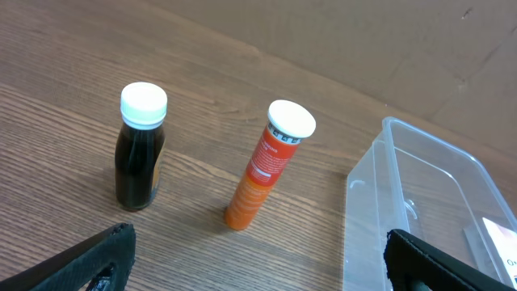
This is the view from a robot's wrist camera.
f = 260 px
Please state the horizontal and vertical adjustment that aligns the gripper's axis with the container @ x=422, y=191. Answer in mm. The gripper should go 229 mm right and 145 mm down.
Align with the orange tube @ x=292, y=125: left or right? That's right.
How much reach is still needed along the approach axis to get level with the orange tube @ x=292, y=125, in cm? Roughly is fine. The orange tube @ x=292, y=125: 8 cm.
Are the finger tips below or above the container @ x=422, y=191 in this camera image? In the camera image, the finger tips are below the container @ x=422, y=191.
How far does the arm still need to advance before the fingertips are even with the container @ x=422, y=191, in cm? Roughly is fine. The container @ x=422, y=191: 23 cm.
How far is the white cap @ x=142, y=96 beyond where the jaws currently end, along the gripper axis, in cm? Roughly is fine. 10 cm.
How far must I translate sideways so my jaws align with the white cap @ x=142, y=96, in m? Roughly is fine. Close to 0.08 m left.
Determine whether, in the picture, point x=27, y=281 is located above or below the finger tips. In the picture, point x=27, y=281 is below the finger tips.
